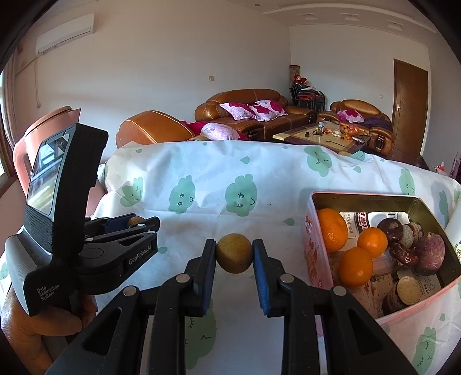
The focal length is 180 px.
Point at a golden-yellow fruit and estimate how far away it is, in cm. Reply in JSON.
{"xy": [234, 250], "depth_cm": 10.6}
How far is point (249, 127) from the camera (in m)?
1.958
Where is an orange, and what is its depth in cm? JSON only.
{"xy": [333, 227], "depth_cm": 14.9}
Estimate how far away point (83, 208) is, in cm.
7.5
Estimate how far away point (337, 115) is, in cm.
264.2
